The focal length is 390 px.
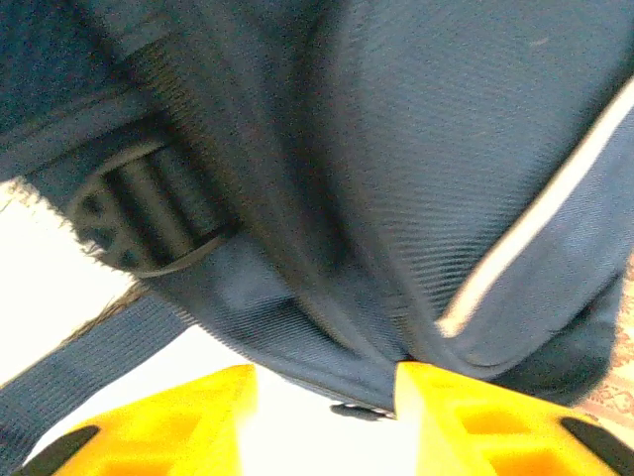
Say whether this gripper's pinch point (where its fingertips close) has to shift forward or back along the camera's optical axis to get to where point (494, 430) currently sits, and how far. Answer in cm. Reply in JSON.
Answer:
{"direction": "back", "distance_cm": 2.2}

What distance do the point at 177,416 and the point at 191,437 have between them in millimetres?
12

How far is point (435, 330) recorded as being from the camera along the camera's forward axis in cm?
12.6

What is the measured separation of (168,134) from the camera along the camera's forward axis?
94 mm

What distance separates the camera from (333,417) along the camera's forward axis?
0.241 metres

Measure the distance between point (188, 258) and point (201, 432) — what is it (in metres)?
0.050

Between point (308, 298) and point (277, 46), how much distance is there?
6.9 cm

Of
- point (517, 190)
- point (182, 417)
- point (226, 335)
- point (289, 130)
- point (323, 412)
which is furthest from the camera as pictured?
point (323, 412)

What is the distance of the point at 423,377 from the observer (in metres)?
0.080

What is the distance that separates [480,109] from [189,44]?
9.1cm

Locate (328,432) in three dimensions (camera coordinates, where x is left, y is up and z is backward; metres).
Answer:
(-0.005, -0.121, -0.240)

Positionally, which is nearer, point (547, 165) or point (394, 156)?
point (394, 156)

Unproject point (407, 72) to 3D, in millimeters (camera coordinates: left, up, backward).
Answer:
(-23, 45, -103)

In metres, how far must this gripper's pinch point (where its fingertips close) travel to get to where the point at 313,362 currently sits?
0.046

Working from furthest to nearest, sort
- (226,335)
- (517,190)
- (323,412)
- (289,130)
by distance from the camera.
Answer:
(323,412) > (517,190) > (226,335) > (289,130)

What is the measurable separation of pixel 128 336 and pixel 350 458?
0.592ft

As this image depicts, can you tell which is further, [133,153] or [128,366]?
[128,366]

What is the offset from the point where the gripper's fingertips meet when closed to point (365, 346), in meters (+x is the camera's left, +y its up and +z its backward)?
(-0.014, -0.003, -0.040)

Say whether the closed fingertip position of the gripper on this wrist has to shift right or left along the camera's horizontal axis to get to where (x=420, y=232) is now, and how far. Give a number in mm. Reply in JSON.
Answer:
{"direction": "right", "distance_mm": 28}

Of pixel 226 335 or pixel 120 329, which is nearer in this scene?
pixel 226 335

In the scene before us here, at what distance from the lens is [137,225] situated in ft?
0.311

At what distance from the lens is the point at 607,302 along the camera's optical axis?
0.708ft

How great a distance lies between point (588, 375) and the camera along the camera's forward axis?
0.199 meters

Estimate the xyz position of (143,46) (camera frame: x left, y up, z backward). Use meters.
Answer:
(0.037, 0.040, -0.079)

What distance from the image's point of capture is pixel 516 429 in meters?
0.066

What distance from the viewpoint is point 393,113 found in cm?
10.3

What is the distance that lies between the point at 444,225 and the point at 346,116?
49 millimetres
